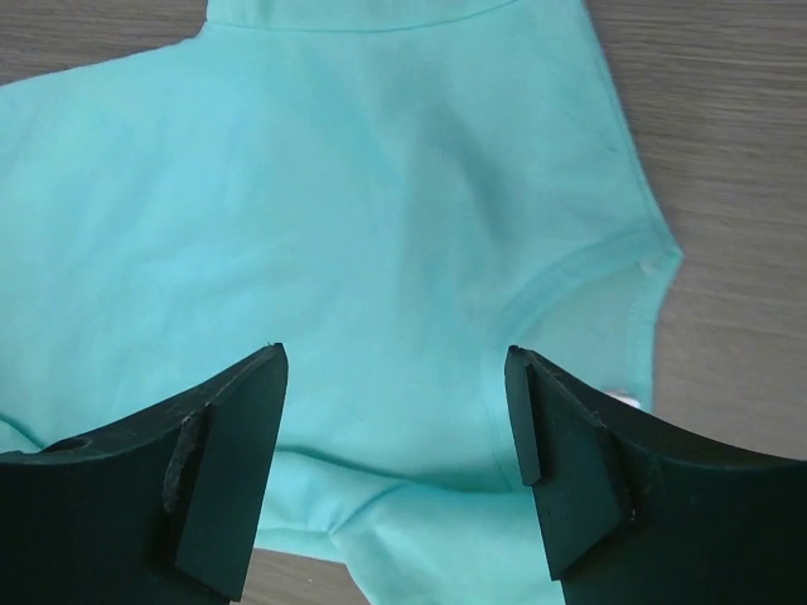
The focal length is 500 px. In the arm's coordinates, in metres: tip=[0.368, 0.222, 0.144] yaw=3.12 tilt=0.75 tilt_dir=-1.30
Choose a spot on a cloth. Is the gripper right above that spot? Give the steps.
Cloth: pixel (396, 189)
Going straight down, the gripper lands at: (460, 300)
Gap right in the picture ≈ -0.035 m
Gap up in the picture ≈ 0.058 m
Picture right, in the arm's axes = (cos(yaw), sin(yaw)) = (cos(3.12), sin(3.12)) = (-1.000, 0.022)
Picture up, in the arm's axes = (-sin(yaw), cos(yaw)) = (-0.022, -1.000)
Move = gap right · picture right + gap up · picture up = -0.035 · (-1.000, 0.022) + 0.058 · (-0.022, -1.000) = (0.034, -0.059) m
New position = tip + move = (0.368, 0.222) + (0.034, -0.059) = (0.402, 0.163) m
Distance to move = √(0.034² + (-0.059)²) = 0.068 m
Lined up (within 0.02 m)? 0.068 ≥ 0.02, so no
